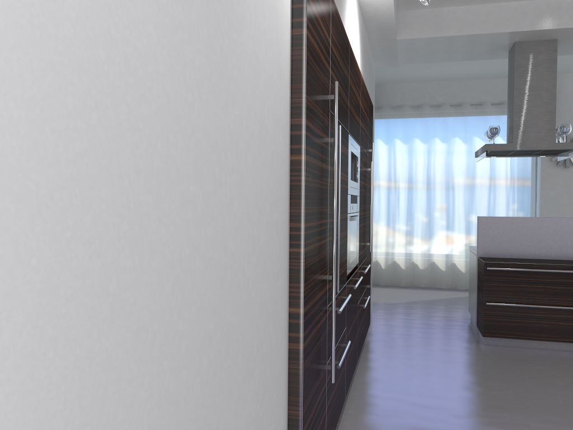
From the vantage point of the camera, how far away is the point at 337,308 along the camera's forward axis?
9.07 ft

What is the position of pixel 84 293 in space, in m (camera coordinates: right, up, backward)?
(-0.30, -0.12, -0.73)

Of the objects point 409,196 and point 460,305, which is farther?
point 409,196

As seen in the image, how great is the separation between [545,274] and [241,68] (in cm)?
450

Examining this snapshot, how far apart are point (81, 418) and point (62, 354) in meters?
0.11

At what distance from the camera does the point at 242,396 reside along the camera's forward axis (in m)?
1.44

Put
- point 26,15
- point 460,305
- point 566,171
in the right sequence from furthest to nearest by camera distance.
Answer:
point 566,171, point 460,305, point 26,15

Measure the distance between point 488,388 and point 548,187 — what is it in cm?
511

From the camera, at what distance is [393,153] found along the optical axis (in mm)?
8547

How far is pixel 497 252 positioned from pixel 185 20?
16.8ft

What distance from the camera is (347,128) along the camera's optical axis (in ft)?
10.6

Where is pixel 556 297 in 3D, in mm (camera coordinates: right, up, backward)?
(2640, -807, -4852)

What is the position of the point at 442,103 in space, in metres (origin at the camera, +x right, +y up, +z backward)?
(2.61, 1.87, -8.29)

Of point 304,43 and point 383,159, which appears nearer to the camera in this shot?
point 304,43

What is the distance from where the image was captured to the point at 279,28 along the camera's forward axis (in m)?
1.78

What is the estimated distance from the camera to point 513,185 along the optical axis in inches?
319

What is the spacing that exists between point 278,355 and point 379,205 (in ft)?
23.0

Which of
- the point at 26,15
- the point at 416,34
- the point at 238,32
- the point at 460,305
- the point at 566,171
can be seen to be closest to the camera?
the point at 26,15

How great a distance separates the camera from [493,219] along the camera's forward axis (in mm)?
5413

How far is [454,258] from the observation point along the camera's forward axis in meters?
8.36

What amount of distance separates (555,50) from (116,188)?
5.74 m

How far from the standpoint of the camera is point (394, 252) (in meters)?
8.60

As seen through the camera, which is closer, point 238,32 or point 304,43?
point 238,32
